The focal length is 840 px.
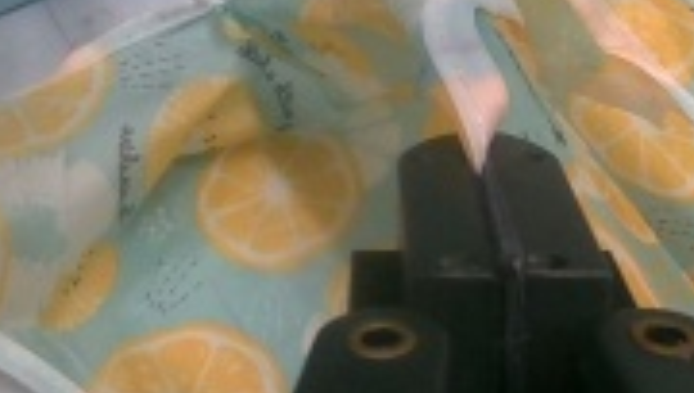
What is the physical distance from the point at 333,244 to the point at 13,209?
82 mm

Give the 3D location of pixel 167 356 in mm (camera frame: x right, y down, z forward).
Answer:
(-45, 41, 219)

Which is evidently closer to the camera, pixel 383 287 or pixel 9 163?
pixel 383 287

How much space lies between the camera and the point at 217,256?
234mm

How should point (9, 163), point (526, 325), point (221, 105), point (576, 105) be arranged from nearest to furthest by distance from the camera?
point (526, 325), point (576, 105), point (9, 163), point (221, 105)

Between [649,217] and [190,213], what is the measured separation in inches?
4.96

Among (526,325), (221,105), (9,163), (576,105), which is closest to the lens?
(526,325)

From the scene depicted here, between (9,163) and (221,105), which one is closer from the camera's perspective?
(9,163)

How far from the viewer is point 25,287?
22.3 cm

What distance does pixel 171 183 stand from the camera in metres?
0.25

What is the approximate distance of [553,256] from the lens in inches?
3.21

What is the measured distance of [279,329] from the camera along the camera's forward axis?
221 mm

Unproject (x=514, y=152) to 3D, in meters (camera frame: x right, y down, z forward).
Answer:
(0.023, -0.006, 0.111)

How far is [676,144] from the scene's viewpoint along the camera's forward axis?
17.5 centimetres

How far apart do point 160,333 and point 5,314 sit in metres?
0.04

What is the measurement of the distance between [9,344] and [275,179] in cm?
8.2

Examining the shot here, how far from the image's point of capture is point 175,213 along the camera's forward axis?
0.24m

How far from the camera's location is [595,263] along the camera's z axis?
8.0 cm

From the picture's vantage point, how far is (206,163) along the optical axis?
0.818ft

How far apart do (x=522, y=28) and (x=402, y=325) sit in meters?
0.11

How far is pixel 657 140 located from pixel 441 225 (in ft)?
0.34

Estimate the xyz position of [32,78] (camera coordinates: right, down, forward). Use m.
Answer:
(-0.103, -0.039, 0.281)
